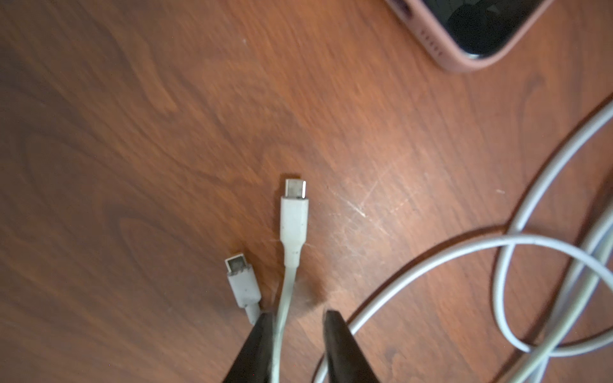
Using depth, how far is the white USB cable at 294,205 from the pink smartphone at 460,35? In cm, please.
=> Close to 8 centimetres.
